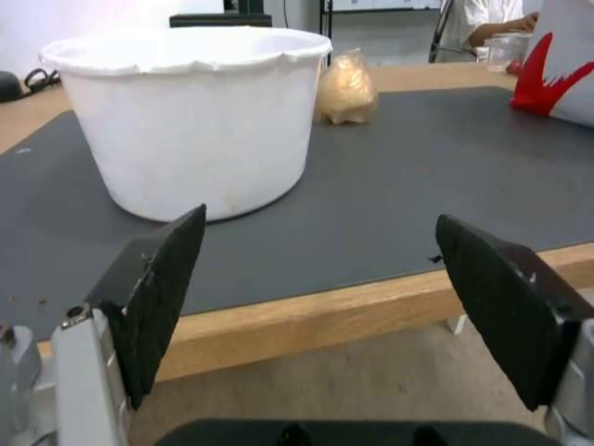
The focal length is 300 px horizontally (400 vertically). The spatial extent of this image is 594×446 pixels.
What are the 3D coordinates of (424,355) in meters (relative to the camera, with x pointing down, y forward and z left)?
(0.372, 1.134, -0.482)

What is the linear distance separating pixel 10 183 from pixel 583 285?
1.685 ft

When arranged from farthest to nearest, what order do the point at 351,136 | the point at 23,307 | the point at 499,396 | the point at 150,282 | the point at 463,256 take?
the point at 499,396 > the point at 351,136 > the point at 23,307 > the point at 463,256 > the point at 150,282

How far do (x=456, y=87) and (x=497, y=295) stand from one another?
617 millimetres

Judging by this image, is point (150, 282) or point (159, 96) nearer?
point (150, 282)

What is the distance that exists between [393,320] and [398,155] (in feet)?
0.627

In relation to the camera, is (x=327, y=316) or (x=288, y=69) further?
(x=288, y=69)

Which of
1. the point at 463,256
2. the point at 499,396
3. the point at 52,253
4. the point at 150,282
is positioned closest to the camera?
the point at 150,282

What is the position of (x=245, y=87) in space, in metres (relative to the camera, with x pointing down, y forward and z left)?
(-0.072, 0.209, 0.036)

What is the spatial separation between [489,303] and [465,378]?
118.0 cm

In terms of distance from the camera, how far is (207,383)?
3.461 ft

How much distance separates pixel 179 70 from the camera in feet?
0.608

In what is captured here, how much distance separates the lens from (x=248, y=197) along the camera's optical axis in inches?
10.05

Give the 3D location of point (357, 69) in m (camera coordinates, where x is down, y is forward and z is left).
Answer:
(-0.158, 0.409, -0.082)

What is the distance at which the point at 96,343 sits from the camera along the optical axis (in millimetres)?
71

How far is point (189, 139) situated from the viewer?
214mm

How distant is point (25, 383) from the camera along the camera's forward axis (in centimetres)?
7.2

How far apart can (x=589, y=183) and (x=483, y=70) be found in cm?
55.8

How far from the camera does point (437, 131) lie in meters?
0.408

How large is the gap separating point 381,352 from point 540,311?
114.9 centimetres

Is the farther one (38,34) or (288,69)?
(38,34)

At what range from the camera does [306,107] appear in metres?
0.262

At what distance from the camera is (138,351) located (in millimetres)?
83
